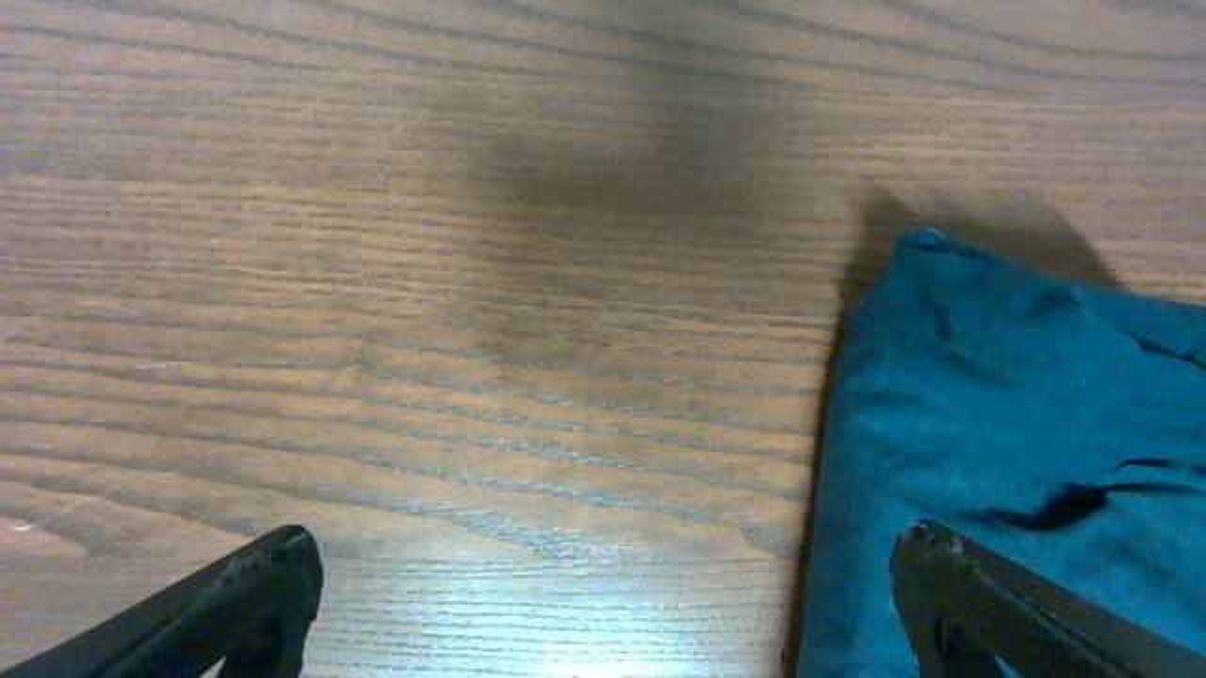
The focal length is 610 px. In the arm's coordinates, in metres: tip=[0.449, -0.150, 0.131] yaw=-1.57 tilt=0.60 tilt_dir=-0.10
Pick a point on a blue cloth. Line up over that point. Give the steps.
Blue cloth: pixel (1024, 375)
Where the gripper would land: (579, 480)
Error right in the image ≈ 0.137 m
Error up in the image ≈ 0.036 m
Image right, in the arm's axes = (cos(yaw), sin(yaw)) = (cos(-1.57), sin(-1.57)) = (0.001, -1.000)
Image up, in the arm's axes = (-sin(yaw), cos(yaw)) = (1.000, 0.001)
Move = error right * image right + error up * image up = 0.137 * (0.001, -1.000) + 0.036 * (1.000, 0.001) = (0.036, -0.137) m
Goal = tip + move = (0.449, -0.150) + (0.036, -0.137) = (0.485, -0.287) m
Distance to move = sqrt(0.036^2 + (-0.137)^2) = 0.142 m
Lined up already (within 0.02 m)? 0.142 >= 0.02, so no
